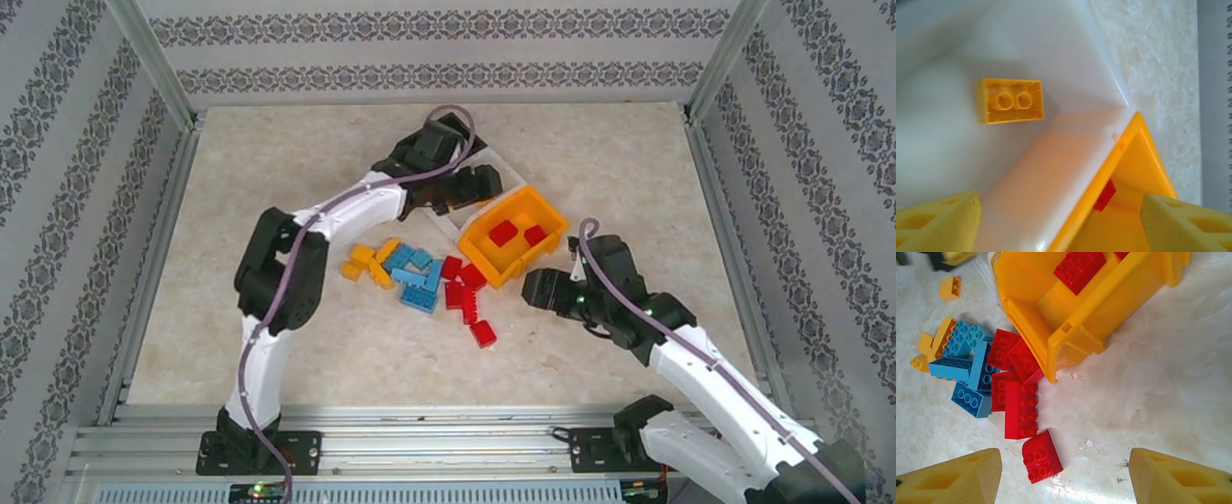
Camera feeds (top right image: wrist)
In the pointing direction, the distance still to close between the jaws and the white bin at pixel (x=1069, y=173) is 3 cm.
